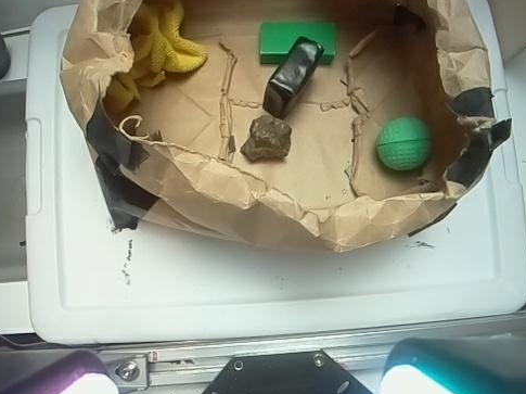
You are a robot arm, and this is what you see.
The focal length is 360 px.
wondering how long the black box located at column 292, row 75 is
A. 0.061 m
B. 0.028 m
A
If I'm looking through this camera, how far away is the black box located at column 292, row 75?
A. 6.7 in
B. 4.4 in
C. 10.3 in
C
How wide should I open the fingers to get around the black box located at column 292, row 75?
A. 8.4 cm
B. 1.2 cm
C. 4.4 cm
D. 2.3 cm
D
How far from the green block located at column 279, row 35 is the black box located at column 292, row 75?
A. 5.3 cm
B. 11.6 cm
A
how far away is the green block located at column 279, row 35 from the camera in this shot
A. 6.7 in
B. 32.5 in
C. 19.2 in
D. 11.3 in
D
